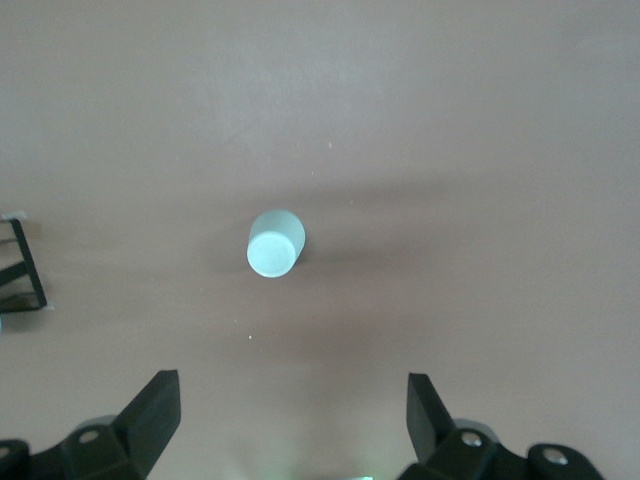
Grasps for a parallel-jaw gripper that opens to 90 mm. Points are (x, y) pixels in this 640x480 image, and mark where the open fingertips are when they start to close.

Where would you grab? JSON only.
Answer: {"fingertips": [[244, 232], [306, 253]]}

